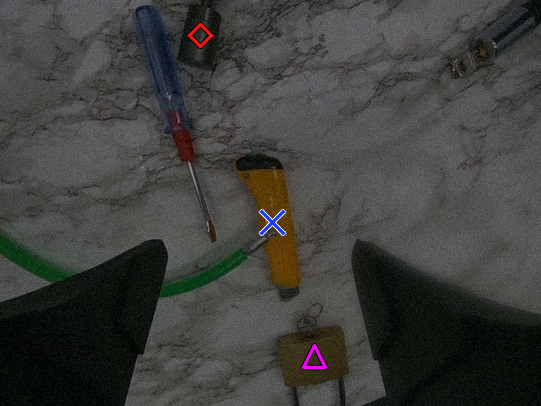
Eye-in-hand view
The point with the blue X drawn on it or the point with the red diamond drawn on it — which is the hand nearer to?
the point with the blue X drawn on it
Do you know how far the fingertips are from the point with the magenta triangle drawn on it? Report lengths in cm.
21.8 cm
